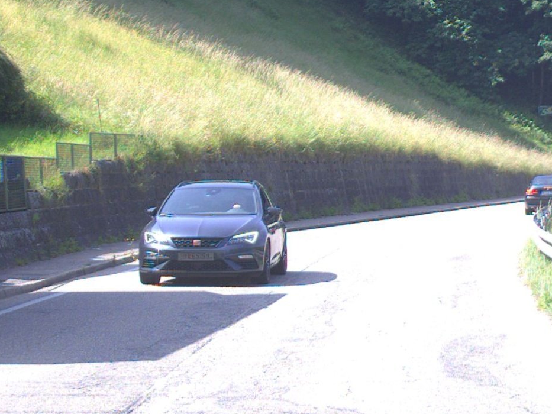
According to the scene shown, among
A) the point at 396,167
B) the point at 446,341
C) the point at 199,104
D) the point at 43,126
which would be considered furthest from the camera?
the point at 396,167

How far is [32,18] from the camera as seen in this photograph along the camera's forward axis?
57.3m

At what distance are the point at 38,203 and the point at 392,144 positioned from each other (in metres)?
39.6

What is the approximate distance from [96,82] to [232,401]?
3860cm

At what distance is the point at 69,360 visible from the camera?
54.5ft

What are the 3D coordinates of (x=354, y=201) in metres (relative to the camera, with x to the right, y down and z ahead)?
(2.57, -0.18, 66.10)

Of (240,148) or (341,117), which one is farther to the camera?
(341,117)

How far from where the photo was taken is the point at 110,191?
4200 cm

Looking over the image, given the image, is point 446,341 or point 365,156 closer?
point 446,341

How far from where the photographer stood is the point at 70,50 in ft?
186

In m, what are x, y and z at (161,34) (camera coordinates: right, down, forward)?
(-4.09, -6.13, 72.77)

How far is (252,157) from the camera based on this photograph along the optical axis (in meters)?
55.2

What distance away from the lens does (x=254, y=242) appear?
28383mm

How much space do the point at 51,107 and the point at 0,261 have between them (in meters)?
18.4

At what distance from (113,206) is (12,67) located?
5971mm

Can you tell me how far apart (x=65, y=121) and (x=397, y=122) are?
30.4m

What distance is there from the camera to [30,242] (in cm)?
3201

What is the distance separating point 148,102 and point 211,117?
1.68 m

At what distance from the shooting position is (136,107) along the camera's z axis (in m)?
49.0

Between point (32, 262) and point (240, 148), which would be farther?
point (240, 148)

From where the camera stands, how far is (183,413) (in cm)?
1301

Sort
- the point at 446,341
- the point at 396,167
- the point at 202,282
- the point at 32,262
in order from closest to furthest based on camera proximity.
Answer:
the point at 446,341, the point at 202,282, the point at 32,262, the point at 396,167

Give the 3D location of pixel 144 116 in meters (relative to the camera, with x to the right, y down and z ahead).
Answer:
(-3.18, -2.17, 49.33)
